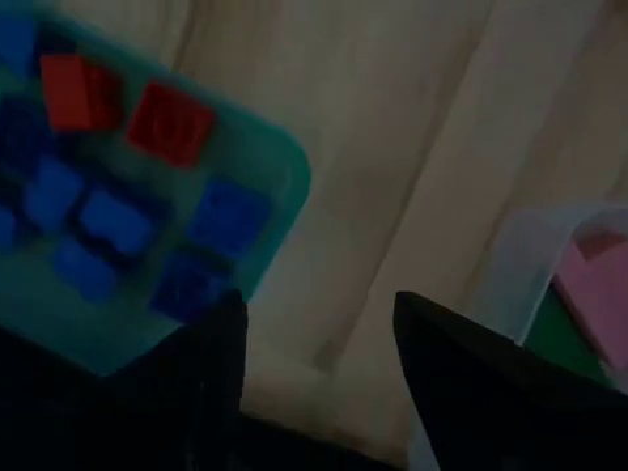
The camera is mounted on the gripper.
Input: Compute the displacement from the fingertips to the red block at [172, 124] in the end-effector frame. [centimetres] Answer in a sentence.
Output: The move is 6.5 cm to the left, 3.8 cm up and 11.1 cm forward.
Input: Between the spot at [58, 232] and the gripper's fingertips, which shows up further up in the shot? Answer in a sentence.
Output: The spot at [58, 232] is further up in the shot.
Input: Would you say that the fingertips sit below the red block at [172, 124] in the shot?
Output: Yes.
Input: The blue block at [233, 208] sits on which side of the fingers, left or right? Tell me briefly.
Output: Hmm, left.
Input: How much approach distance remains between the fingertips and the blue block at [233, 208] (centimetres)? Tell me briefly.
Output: Around 10.2 cm forward.
